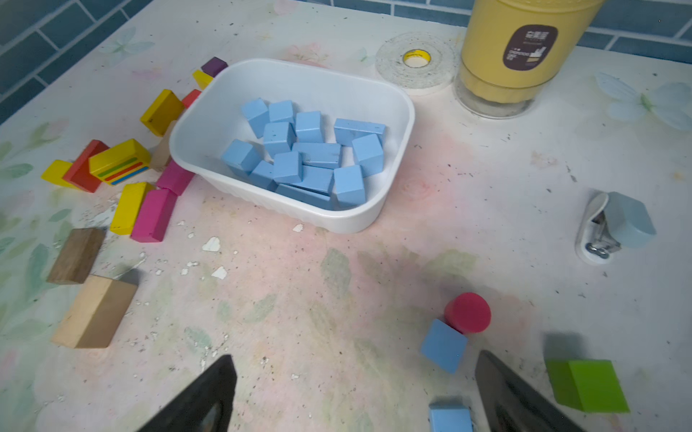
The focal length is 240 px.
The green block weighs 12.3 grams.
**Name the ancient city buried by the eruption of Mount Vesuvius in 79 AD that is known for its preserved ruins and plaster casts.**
Pompeii

**Quick check: the red cylinder near (468, 313) wider than 24 millimetres? (yes/no)**
yes

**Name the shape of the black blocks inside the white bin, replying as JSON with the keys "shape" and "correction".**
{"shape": "cubes and rectangular blocks", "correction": "The blocks in the bin are light blue, not black."}

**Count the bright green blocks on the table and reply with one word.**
One

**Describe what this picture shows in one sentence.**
A white bin of light blue blocks sits on a floral-patterned table, with colourful and wooden blocks, a roll of tape and a yellow container around it.

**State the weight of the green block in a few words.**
12.3 grams

